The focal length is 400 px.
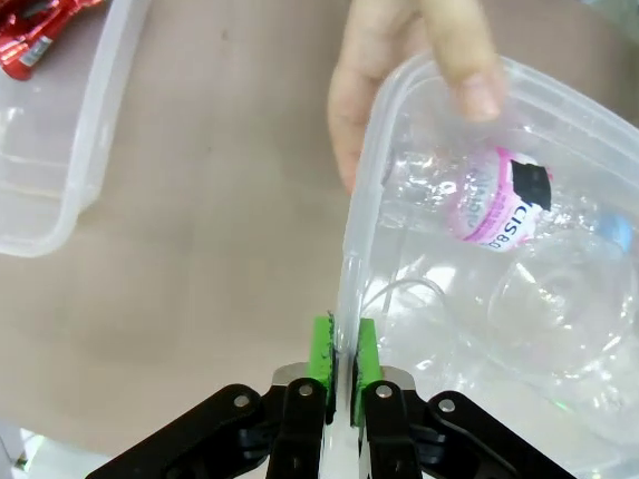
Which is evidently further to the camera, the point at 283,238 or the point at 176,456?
the point at 283,238

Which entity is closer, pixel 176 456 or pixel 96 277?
pixel 176 456

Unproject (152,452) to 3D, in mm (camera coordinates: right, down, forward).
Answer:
(-38, 48, 77)

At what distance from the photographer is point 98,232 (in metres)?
0.29

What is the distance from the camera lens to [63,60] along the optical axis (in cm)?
25.5

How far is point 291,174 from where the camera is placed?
1.003ft

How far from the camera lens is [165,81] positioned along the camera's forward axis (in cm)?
27.5

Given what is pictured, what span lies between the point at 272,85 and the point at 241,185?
80 mm

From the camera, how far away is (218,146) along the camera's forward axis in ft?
0.96

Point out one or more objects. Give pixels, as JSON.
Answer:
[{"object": "pink label", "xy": [493, 202]}]

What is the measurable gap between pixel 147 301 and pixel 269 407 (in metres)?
0.25

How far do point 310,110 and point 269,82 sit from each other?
3.8cm

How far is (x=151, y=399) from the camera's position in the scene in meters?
0.33

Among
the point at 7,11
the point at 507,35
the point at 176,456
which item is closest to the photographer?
the point at 176,456

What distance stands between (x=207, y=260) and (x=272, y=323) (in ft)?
0.25

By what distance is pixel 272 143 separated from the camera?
0.30 metres

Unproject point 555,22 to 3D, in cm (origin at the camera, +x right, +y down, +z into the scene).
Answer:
(21.9, -20.2, 29.2)

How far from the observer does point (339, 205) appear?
0.32m
